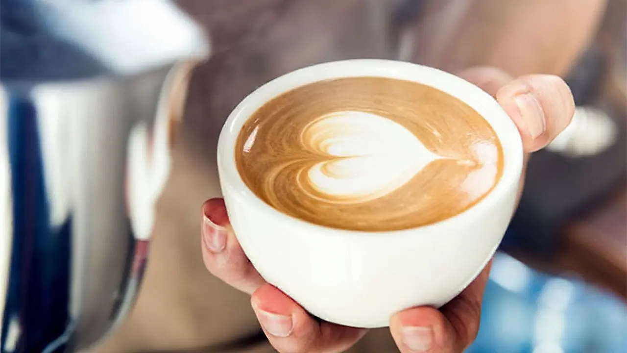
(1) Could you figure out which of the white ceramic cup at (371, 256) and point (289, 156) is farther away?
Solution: Point (289, 156).
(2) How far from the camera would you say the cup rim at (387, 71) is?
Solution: 373 mm.
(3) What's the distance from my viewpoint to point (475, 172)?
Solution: 328 mm.
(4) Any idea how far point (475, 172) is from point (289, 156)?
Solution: 66 mm.
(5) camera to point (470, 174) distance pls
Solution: 329 mm.
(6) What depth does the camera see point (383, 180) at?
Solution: 327 mm.
